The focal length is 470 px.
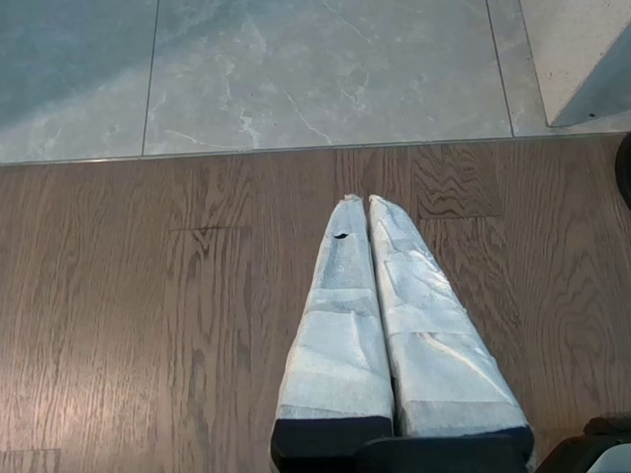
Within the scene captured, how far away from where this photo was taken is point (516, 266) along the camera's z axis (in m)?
0.712

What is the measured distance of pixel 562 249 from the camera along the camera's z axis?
2.354ft

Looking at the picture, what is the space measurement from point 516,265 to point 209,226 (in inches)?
18.77

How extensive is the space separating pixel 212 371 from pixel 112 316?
0.176m

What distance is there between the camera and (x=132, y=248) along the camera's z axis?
74.3cm

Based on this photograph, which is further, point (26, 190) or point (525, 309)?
point (26, 190)

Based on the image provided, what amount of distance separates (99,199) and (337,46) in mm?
491

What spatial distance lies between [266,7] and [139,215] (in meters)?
0.463

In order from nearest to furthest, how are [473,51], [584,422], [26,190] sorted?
[584,422], [26,190], [473,51]

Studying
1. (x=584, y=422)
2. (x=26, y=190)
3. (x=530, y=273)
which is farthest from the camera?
(x=26, y=190)

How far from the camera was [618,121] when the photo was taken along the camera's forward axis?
2.579ft

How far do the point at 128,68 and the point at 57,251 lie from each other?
0.353 metres

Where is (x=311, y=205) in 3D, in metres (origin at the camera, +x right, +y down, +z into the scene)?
(-0.007, -0.049, 0.757)

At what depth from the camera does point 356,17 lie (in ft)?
2.884

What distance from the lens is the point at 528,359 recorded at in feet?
2.191

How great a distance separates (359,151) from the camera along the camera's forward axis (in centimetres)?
78.5

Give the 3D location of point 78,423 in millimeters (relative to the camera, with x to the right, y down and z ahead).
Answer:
(-333, 264, 665)

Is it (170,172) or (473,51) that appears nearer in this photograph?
(170,172)

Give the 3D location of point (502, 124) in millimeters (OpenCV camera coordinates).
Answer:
(315, -189, 793)

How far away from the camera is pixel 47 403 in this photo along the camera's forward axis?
0.675 metres

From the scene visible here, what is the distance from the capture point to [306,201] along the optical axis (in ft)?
2.493

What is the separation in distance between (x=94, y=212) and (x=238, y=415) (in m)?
0.395
